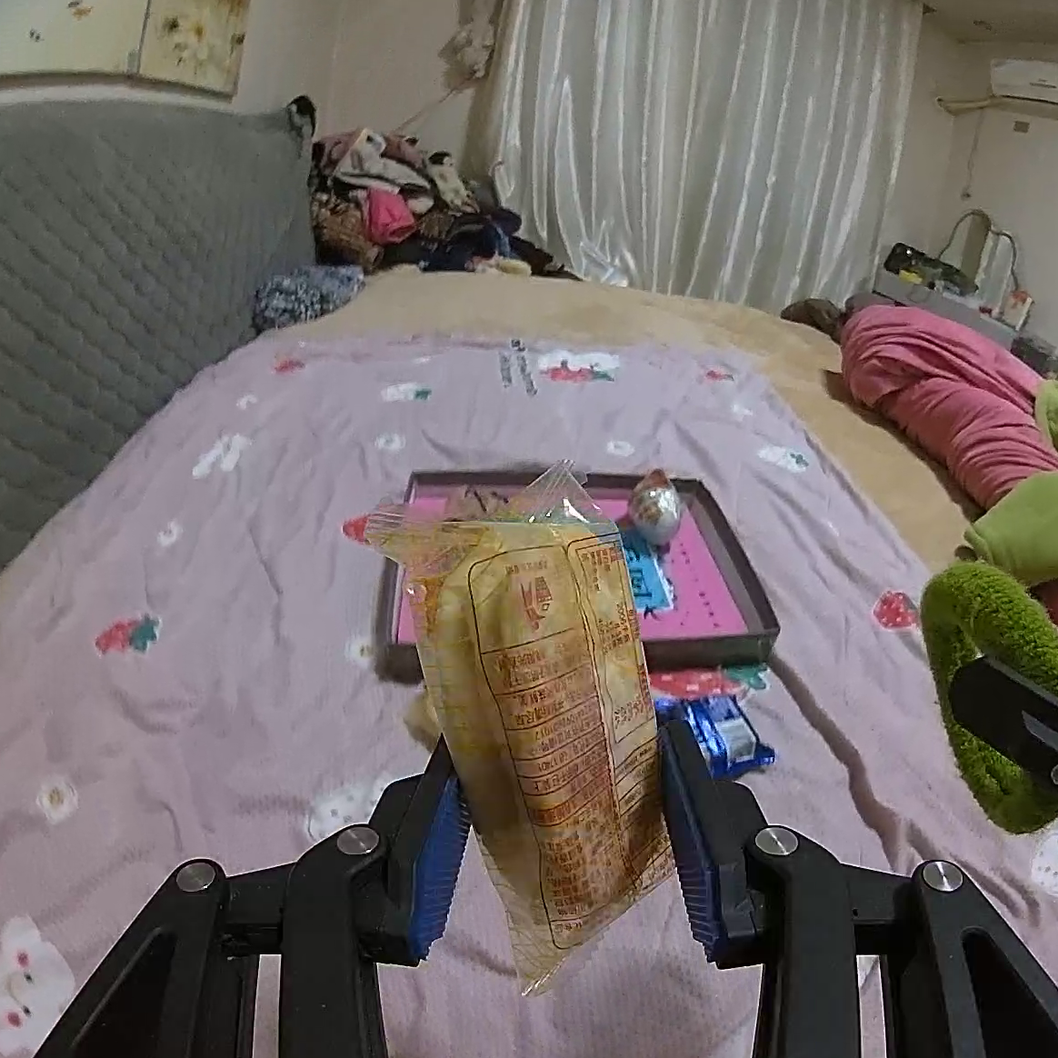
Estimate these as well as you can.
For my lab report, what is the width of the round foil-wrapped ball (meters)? About 0.057 metres, judging by the image.
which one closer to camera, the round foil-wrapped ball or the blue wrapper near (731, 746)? The blue wrapper is in front.
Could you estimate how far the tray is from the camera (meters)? Somewhere near 0.517 metres.
